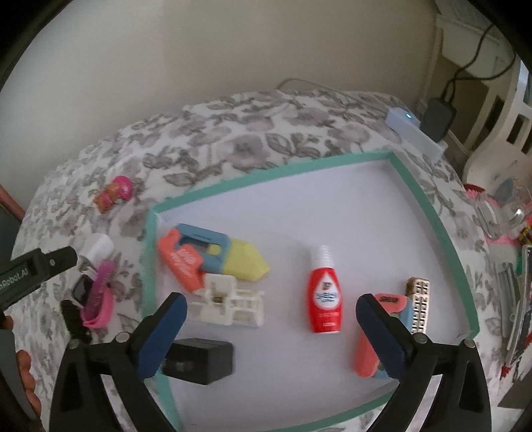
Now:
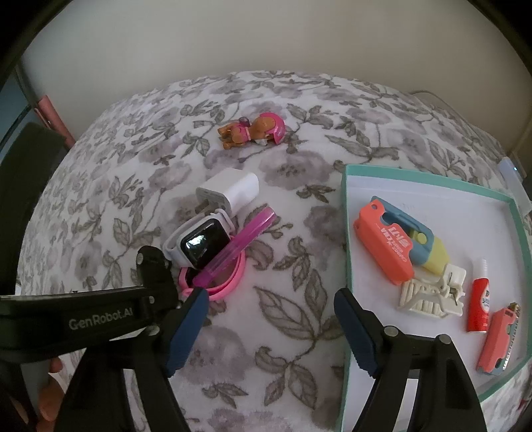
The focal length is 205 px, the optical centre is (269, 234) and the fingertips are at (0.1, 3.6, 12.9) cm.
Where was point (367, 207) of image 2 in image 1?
[164, 238]
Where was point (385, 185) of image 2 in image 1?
[196, 207]
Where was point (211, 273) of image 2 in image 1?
[89, 310]
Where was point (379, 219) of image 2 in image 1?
[173, 245]
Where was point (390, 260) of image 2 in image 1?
[180, 278]
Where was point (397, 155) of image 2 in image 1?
[221, 169]
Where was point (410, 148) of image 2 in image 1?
[242, 153]
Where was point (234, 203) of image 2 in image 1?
[95, 260]
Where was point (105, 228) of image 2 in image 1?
[49, 292]
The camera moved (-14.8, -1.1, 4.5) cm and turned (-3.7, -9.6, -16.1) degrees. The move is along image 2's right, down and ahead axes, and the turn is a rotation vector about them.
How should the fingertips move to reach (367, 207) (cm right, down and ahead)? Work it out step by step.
Same point in image 1: (164, 238)
Lens distortion: too large to triangulate
Estimated depth ≈ 15.3 cm
Right of the camera ≈ 8.0 cm
Down from the camera ≈ -2.2 cm
From the fingertips = (right, down, depth) − fingertips = (8.0, -2.2, 15.3) − (0.1, 3.6, 12.9) = (7.9, -5.8, 2.4) cm
Is that point where the fingertips would close? no
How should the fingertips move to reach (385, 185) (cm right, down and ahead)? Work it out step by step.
Same point in image 1: (196, 207)
Lens distortion: too large to triangulate
Estimated depth ≈ 17.6 cm
Right of the camera ≈ 11.6 cm
Down from the camera ≈ -4.8 cm
From the fingertips = (right, down, depth) − fingertips = (11.6, -4.8, 17.6) − (0.1, 3.6, 12.9) = (11.5, -8.4, 4.7) cm
Is that point where the fingertips would close? no
